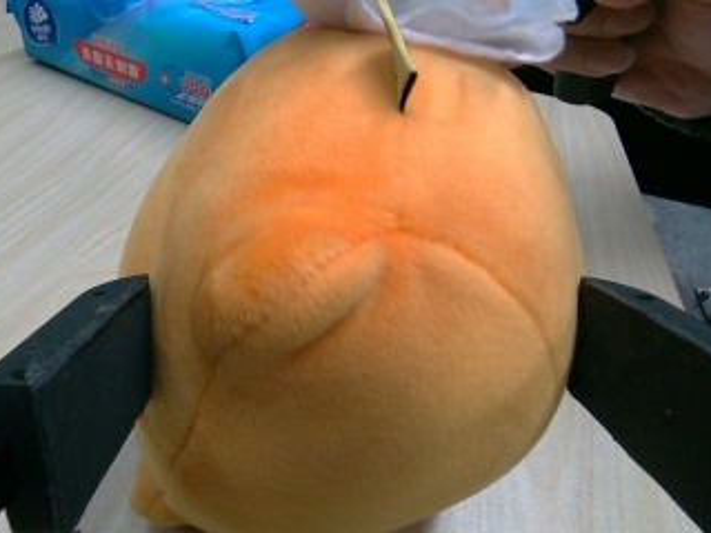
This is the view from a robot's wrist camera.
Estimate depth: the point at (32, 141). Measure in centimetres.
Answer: 25.3 cm
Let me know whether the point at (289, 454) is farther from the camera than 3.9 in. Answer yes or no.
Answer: no
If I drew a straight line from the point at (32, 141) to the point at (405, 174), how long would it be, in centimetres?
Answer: 26.5 cm
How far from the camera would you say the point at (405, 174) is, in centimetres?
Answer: 7.3 cm
